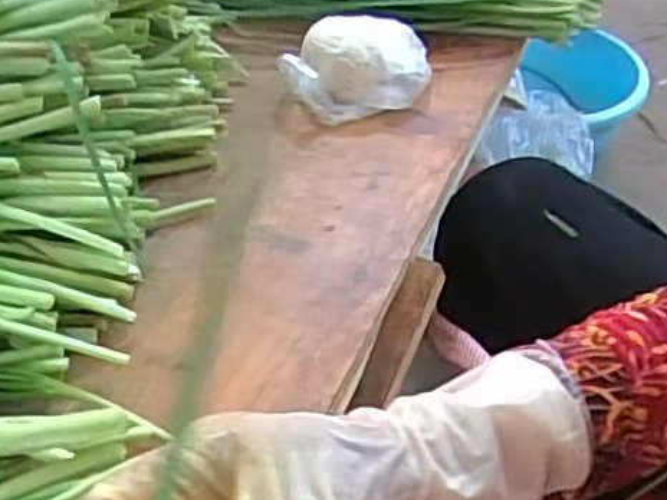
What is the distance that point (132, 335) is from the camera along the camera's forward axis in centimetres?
41.2

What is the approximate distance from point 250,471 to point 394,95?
34.6 centimetres

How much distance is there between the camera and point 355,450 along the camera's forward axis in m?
0.27

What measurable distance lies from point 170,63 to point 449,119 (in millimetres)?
182

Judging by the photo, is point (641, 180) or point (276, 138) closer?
point (276, 138)

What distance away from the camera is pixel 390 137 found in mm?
530

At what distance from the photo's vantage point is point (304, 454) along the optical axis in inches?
10.47

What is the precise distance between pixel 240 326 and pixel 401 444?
6.22 inches

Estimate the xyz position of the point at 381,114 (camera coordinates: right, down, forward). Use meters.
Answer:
(0.032, -0.089, 0.551)

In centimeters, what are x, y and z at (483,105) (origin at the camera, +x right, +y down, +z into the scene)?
(10.1, -9.7, 56.4)

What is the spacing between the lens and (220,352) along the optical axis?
0.41 m

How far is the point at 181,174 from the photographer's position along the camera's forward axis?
508 mm

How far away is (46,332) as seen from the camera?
1.218ft

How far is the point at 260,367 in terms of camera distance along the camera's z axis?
40.1cm

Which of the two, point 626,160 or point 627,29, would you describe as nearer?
point 626,160

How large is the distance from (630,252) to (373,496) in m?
0.29

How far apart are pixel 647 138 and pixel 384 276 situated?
3.166 ft

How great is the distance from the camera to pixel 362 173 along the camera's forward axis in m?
0.51

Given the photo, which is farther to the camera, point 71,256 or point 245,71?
point 245,71

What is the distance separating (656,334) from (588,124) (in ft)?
2.78

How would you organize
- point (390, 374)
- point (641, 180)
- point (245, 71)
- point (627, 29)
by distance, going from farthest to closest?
point (627, 29), point (641, 180), point (245, 71), point (390, 374)

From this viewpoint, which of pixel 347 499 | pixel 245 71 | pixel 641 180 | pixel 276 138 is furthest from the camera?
pixel 641 180

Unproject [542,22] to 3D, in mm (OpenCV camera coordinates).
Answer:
(150, -164, 599)
